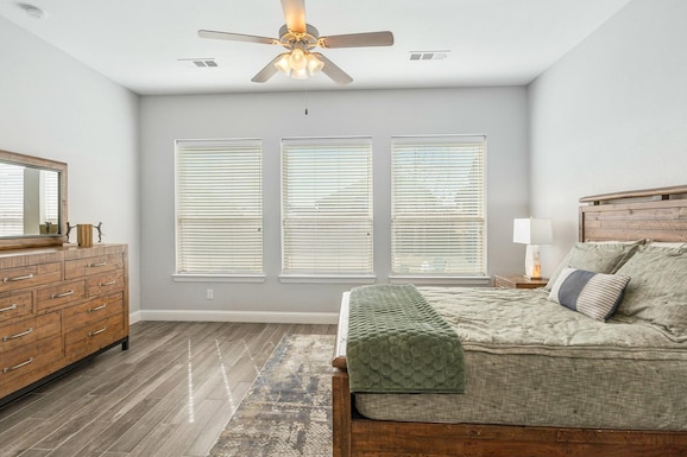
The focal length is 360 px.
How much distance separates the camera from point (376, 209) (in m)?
4.41

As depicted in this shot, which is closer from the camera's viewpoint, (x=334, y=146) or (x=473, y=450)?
(x=473, y=450)

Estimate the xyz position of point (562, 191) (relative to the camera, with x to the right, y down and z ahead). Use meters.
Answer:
(2.20, -0.37, 3.69)

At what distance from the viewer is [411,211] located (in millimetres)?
4422

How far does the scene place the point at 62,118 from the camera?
3372mm

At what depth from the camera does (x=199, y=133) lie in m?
4.50

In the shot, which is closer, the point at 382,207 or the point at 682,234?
the point at 682,234

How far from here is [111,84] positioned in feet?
13.2

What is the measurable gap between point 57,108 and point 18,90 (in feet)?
1.31

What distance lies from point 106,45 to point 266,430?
11.4ft

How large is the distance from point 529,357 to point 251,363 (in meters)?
2.31

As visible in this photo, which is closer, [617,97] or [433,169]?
[617,97]

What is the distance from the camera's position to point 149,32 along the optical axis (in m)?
3.00

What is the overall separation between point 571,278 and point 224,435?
2.41 meters

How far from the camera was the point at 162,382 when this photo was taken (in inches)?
112

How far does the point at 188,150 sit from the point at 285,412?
347cm

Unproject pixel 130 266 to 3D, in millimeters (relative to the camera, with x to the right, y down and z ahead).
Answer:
(-2578, 456, 4376)

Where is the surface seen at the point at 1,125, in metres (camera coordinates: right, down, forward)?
(-2.67, -0.81, 2.79)

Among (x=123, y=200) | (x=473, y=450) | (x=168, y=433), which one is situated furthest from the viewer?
(x=123, y=200)

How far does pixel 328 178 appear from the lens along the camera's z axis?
14.6ft

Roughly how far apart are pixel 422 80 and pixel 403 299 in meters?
2.69

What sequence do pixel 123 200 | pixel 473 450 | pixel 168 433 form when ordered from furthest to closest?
1. pixel 123 200
2. pixel 168 433
3. pixel 473 450

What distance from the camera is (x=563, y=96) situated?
357cm
